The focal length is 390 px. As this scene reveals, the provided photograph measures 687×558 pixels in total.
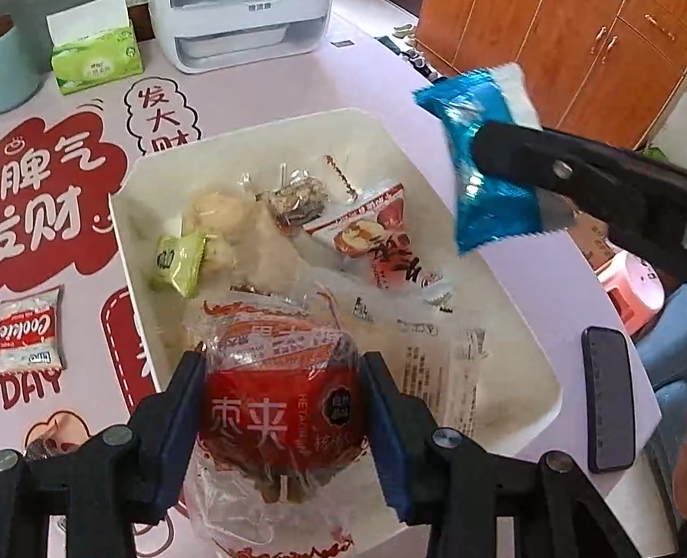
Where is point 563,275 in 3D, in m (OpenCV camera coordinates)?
(0.263, -0.001, 0.415)

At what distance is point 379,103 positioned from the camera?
504 millimetres

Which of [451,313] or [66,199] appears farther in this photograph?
[66,199]

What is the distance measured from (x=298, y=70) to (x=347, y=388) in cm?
53.2

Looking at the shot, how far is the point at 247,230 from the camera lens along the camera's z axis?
31.0 cm

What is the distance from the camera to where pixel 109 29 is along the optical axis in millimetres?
405

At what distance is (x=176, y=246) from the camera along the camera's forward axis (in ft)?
0.920

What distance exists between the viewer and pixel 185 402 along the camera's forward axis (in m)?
0.087

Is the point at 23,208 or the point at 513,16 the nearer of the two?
the point at 23,208

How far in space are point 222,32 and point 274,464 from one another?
20.11 inches

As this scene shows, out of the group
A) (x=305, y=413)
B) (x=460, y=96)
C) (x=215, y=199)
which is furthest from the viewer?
(x=215, y=199)

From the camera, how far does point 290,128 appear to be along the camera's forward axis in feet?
1.078

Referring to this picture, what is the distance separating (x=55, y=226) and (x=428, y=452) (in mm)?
402

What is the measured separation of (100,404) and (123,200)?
0.168 m

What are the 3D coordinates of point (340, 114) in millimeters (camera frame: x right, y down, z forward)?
(1, -152, 345)

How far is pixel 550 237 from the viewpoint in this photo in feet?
1.446

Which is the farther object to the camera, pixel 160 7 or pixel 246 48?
pixel 246 48

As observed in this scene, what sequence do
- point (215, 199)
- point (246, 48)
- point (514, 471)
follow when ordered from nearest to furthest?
point (514, 471) → point (215, 199) → point (246, 48)

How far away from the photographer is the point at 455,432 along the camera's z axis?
8.2 cm

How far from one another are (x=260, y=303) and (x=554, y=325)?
0.361 m

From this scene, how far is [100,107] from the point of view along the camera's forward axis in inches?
16.36

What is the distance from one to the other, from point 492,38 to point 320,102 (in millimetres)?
1623

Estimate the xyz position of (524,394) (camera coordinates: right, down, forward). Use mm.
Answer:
(143, 89, 273)
